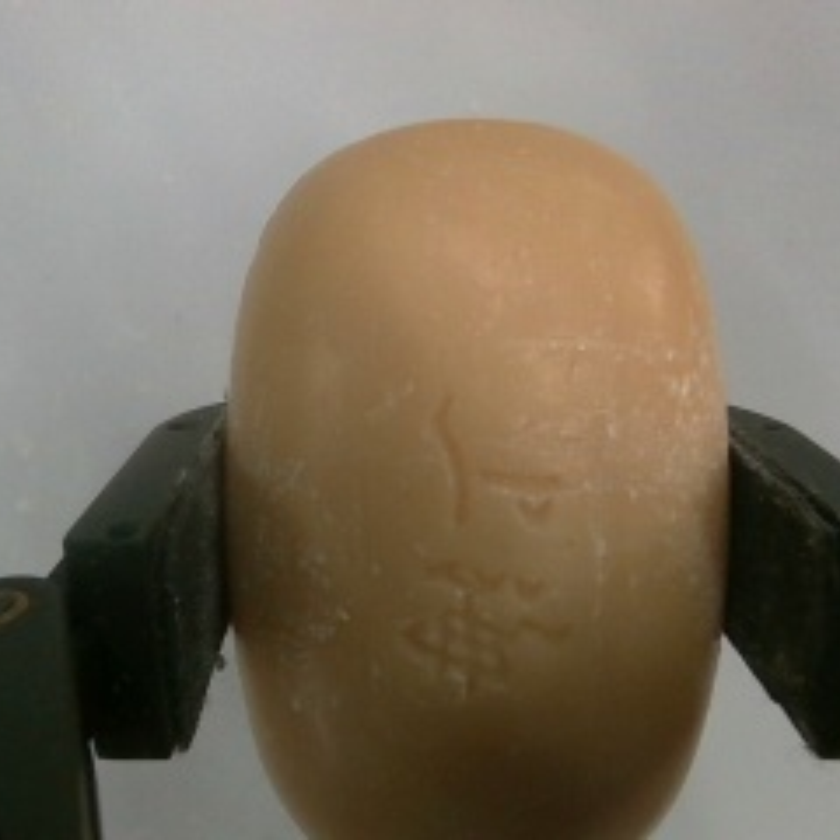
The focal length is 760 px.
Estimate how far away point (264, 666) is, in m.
0.07
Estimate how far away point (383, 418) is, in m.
0.07
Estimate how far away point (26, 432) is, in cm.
14.8
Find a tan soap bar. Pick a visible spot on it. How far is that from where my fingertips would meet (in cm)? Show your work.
Where the fingertips would meet: at (465, 463), depth ~ 11.2 cm
Tan soap bar: at (474, 421), depth ~ 6.6 cm
Ahead = object depth - fingertip depth = 6.6 - 11.2 = -4.6 cm
Right of the fingertips ~ -0.3 cm
Down from the fingertips ~ -0.6 cm
Total distance = sqrt(ahead**2 + right**2 + down**2) = sqrt((-4.6)**2 + (-0.3)**2 + (-0.6)**2) = 4.6 cm
